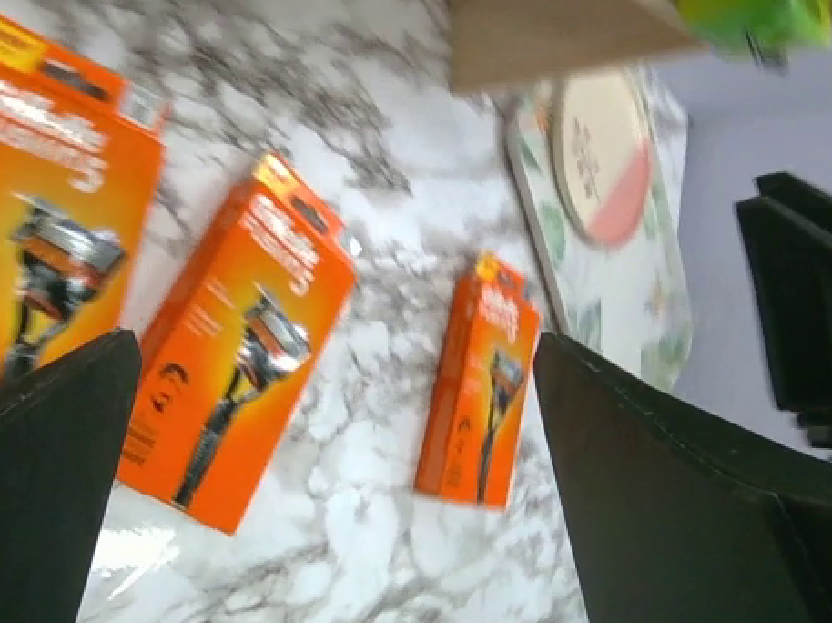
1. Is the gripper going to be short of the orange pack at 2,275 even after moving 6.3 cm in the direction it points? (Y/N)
Y
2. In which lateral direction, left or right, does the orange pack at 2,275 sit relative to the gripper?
left
